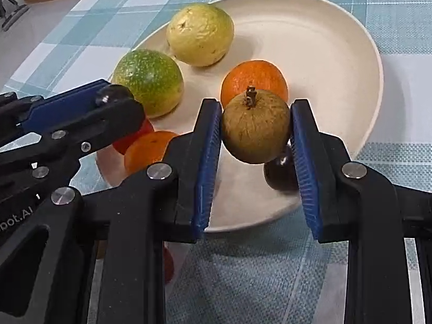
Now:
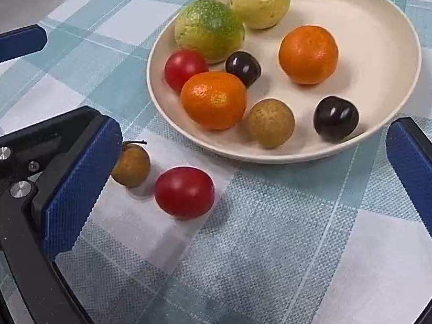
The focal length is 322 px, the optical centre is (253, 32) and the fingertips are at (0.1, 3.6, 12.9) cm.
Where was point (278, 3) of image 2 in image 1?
[218, 36]
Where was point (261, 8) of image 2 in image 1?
[199, 46]
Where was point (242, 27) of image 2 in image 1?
[179, 74]
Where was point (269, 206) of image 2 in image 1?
[232, 278]
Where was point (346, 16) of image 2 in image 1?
[297, 33]
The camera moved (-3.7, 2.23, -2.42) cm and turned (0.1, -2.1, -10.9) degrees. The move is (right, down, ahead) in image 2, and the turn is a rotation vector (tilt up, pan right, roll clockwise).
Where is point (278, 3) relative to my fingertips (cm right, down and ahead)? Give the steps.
In image 1: (218, 36)
Lens distortion: small
With the camera's turn undone = (218, 36) rotated by (-0.1, 2.1, 10.9) degrees = (230, 31)
Shift in x = 230 - 278 = -48 px
Pixels from centre = 230 - 253 = -23 px
Depth = (focal length * move right - pixels from centre * move ahead) / shift = (322 * (-3.7) - (-23) * (-2.42)) / (-48) = (-1191.4 - 55.66) / (-48) = -1247.06 / (-48) = 26.0 cm
Right of the camera = (x - centre x) * depth / focal length = (278 - 253) * 26.0 / 322 = 2.0 cm
Down from the camera = (y - centre y) * depth / focal length = (3 - 32) * 26.0 / 322 = -2.3 cm
Offset = (right, down, depth) - fingertips = (2.0, -2.3, 26.0) - (0.1, 3.6, 12.9) = (1.9, -5.9, 13.1) cm
Would closing now pinch that exact spot? no
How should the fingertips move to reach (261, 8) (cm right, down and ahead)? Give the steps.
In image 1: (199, 46)
Lens distortion: small
With the camera's turn undone = (199, 46) rotated by (-0.1, 2.1, 10.9) degrees = (209, 37)
Shift in x = 209 - 261 = -52 px
Pixels from centre = 209 - 253 = -44 px
Depth = (focal length * move right - pixels from centre * move ahead) / shift = (322 * (-3.7) - (-44) * (-2.42)) / (-52) = (-1191.4 - 106.48) / (-52) = -1297.88 / (-52) = 25.0 cm
Right of the camera = (x - centre x) * depth / focal length = (261 - 253) * 25.0 / 322 = 0.6 cm
Down from the camera = (y - centre y) * depth / focal length = (8 - 32) * 25.0 / 322 = -1.9 cm
Offset = (right, down, depth) - fingertips = (0.6, -1.9, 25.0) - (0.1, 3.6, 12.9) = (0.5, -5.5, 12.1) cm
Would closing now pinch that exact spot? no
